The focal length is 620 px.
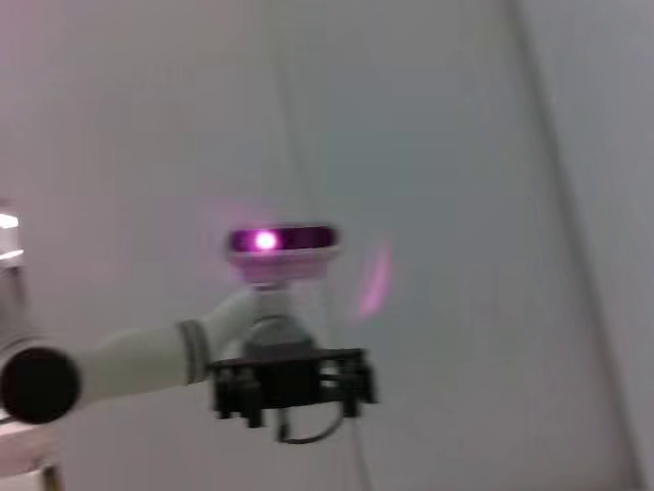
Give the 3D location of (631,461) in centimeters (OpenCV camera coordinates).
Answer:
(40.4, 29.2, 84.9)

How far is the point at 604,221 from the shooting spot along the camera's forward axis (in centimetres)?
76.8

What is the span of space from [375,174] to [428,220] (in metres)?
0.096

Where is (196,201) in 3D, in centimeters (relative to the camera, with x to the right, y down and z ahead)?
(-18.2, -6.1, 82.2)

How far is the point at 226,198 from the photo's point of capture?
32.47 inches

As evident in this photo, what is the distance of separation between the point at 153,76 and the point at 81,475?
0.520 metres

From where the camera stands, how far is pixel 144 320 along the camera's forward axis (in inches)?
31.80

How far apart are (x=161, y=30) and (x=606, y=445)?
2.716ft

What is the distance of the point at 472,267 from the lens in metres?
0.843

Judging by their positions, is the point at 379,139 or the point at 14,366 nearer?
the point at 14,366

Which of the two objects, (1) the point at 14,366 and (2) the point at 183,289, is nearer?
(1) the point at 14,366

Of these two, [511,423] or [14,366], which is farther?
[511,423]

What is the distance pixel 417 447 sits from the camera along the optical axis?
2.692 feet

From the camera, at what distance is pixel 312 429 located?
31.95 inches

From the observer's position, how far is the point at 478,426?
0.830 meters

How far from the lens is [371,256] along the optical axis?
0.832 metres

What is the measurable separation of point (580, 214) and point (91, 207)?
63.9 cm

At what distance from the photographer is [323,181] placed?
0.835 metres

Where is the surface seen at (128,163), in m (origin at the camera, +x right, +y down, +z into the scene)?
(-0.271, -0.111, 0.821)

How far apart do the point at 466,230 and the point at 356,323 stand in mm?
197

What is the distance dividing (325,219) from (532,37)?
35.7cm
